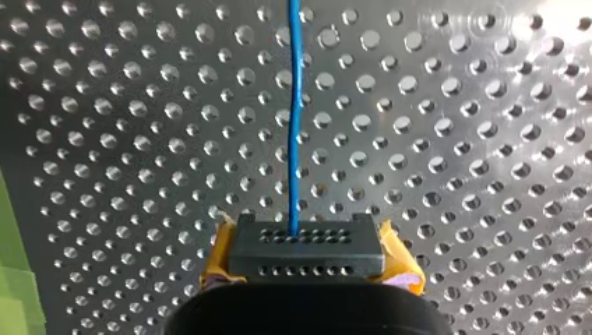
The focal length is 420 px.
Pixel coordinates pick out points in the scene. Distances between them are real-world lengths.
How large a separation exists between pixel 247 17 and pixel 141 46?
57 millimetres

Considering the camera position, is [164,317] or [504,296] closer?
[504,296]

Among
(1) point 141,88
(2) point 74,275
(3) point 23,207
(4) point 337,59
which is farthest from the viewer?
(2) point 74,275

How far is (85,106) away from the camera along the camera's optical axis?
231 mm

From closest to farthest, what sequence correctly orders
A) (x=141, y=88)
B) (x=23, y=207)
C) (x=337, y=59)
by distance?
(x=337, y=59) < (x=141, y=88) < (x=23, y=207)

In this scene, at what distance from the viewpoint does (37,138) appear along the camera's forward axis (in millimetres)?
244

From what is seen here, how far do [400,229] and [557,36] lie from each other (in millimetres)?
118

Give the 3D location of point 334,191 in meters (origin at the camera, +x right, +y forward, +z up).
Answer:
(0.020, 0.230, -0.007)

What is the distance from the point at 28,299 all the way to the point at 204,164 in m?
0.18

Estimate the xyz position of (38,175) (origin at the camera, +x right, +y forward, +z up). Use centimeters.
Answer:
(-15.6, 25.4, 0.2)

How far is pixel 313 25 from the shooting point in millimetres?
198

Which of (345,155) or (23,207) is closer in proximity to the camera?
(345,155)

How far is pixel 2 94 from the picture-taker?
23.5cm

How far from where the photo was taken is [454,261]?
0.24 meters

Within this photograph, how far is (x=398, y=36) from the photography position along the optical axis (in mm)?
194

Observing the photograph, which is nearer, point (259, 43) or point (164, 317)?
point (259, 43)

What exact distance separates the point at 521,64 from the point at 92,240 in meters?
0.26

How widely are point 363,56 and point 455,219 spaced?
0.10m

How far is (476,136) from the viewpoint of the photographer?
0.21 metres

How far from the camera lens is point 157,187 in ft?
0.81

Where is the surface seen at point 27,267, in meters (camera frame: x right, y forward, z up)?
(-0.184, 0.286, -0.060)

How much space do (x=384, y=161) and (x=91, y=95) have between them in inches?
6.34

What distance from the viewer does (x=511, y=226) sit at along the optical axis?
224 millimetres
